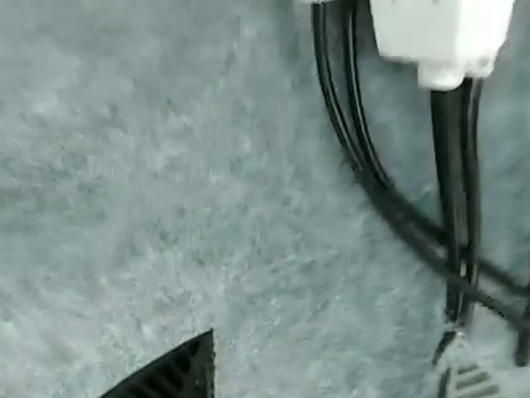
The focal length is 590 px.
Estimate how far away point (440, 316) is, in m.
0.185
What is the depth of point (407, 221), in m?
0.172
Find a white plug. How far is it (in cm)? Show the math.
Location: (441, 4)
Opposite edges: (374, 20), (509, 20)
Span in the image = 509 − 374 = 135 px
True span ≈ 3.0 cm
Distance = focal length × true span / span in the image = 590 × 3.0 / 135 = 13.1 cm
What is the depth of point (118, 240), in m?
0.181
